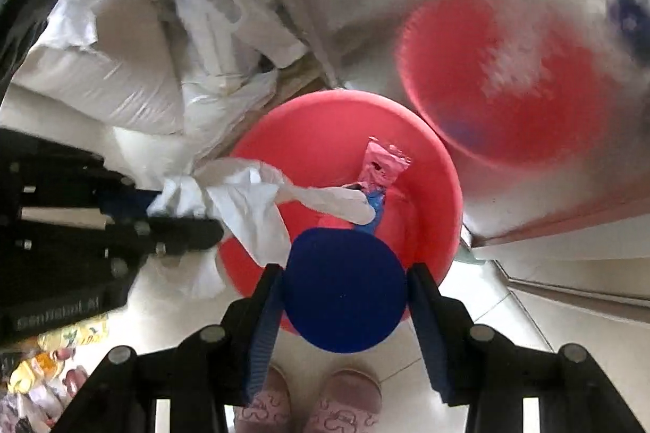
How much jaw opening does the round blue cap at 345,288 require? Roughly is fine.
Approximately 4 cm.
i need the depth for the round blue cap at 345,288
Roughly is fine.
Approximately 10 cm.
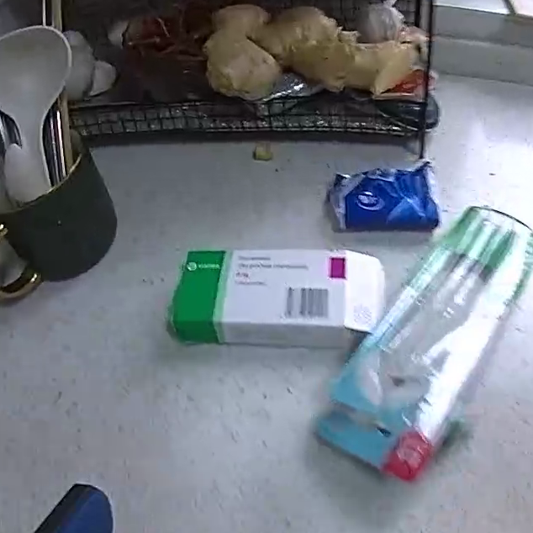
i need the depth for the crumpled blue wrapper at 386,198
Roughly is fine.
Approximately 37 cm.
